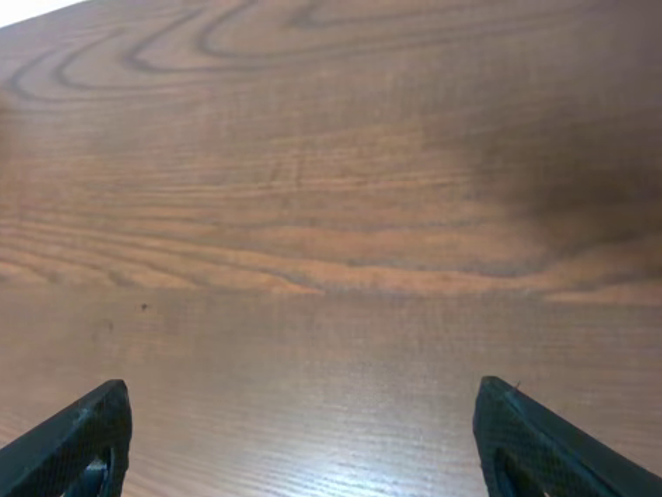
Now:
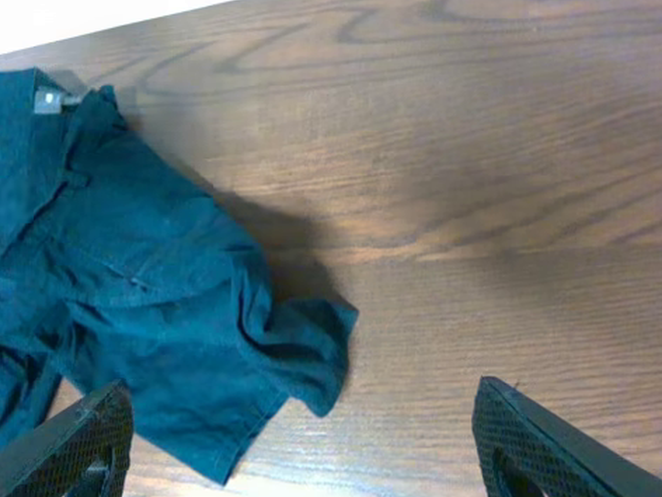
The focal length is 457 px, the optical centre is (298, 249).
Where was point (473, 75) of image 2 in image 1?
[653, 22]
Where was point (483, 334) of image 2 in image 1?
[640, 422]
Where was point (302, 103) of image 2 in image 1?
[393, 66]
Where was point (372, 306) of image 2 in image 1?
[473, 357]
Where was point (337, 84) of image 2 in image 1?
[442, 41]
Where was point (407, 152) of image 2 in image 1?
[539, 140]
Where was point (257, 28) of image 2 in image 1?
out of view
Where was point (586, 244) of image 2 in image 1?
out of view
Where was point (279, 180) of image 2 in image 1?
[358, 171]
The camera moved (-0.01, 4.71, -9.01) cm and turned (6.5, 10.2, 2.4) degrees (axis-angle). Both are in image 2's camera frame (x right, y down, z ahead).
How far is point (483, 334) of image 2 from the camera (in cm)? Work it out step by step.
Same point in image 1: (640, 422)
Lens distortion: small
With the camera's turn undone = (640, 422) rotated by (-6.5, -10.2, -2.4) degrees = (546, 449)
Shift in y = 449 - 334 = 115 px
Pixels from centre = 449 - 249 = 200 px
Depth = (focal length * move down - pixels from centre * move ahead) / shift = (457 * 4.71 - 200 * (-9.01)) / 115 = (2152.47 - (-1802)) / 115 = 3954.47 / 115 = 34.4 cm
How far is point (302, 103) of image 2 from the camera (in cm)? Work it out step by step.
Same point in image 1: (393, 66)
Lens distortion: small
With the camera's turn undone = (393, 66) rotated by (-6.5, -10.2, -2.4) degrees = (302, 125)
Shift in y = 125 - 103 = 22 px
Pixels from centre = 125 - 249 = -124 px
Depth = (focal length * move down - pixels from centre * move ahead) / shift = (457 * 4.71 - (-124) * (-9.01)) / 22 = (2152.47 - 1117.24) / 22 = 1035.23 / 22 = 47.1 cm
